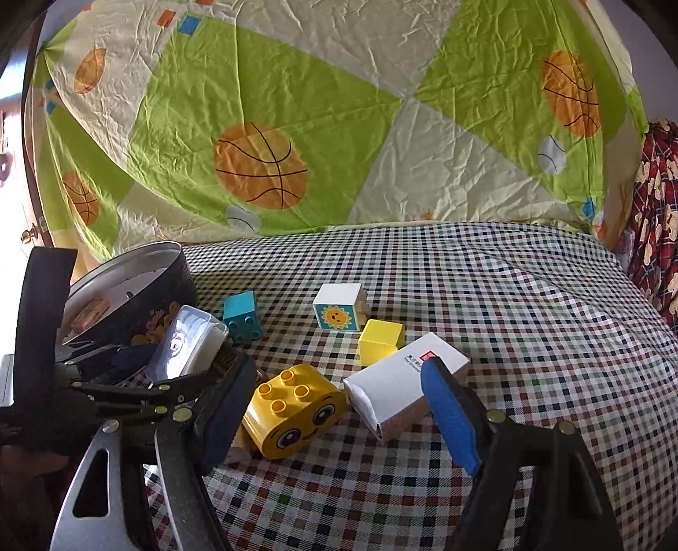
The white sun cube at (339, 311) lies at roughly 22.9 centimetres from the camera.
The yellow cube at (381, 337) has a depth from the camera of 18.9 centimetres.
Between the white carton at (405, 381) and the basketball-print sheet at (334, 116), the one lying at greater depth is the basketball-print sheet.
The depth of the teal brick at (244, 313) exceeds that of the spot at (402, 393) by 8.4 centimetres.
As the crow flies, the yellow face brick at (294, 408) to the teal brick at (244, 313) is 12.2 centimetres.
